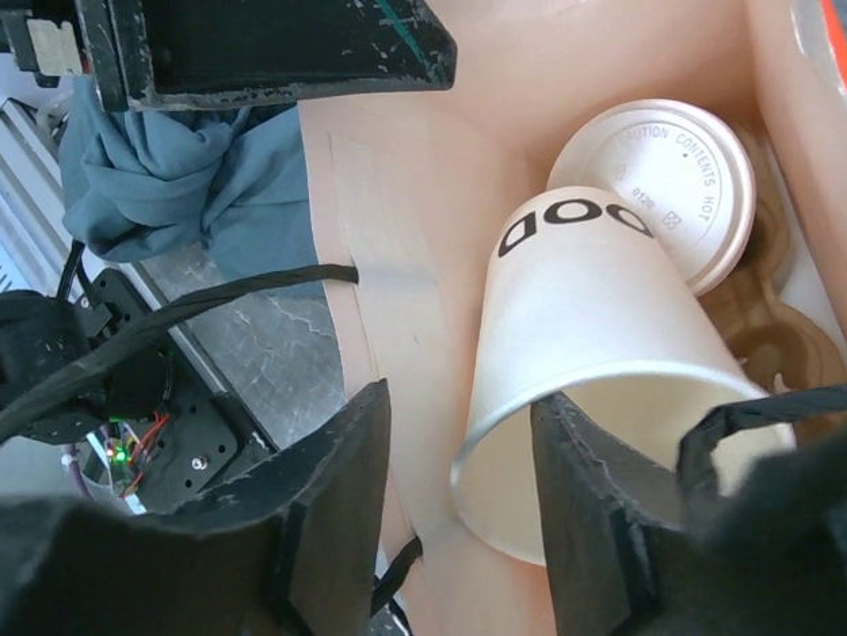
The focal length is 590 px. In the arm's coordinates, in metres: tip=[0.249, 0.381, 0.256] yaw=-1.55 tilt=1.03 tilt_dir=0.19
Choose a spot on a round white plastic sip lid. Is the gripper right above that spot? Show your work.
Round white plastic sip lid: at (657, 152)
Spot straight below the gripper: (564, 397)
Offset right in the image: about 0.057 m
Offset up in the image: about 0.101 m
Image right, in the arm's axes = (cos(yaw), sin(yaw)) = (cos(-1.55), sin(-1.55)) = (0.021, -1.000)
Image up, in the arm's axes = (-sin(yaw), cos(yaw)) = (1.000, 0.021)
Move = offset right * image right + offset up * image up = 0.057 * (0.021, -1.000) + 0.101 * (1.000, 0.021) = (0.102, -0.055) m
Target = tip + move = (0.249, 0.381) + (0.102, -0.055) = (0.351, 0.326) m
Length of the move = sqrt(0.102^2 + (-0.055)^2) = 0.116 m
Lined up (within 0.02 m)? 0.116 >= 0.02, so no
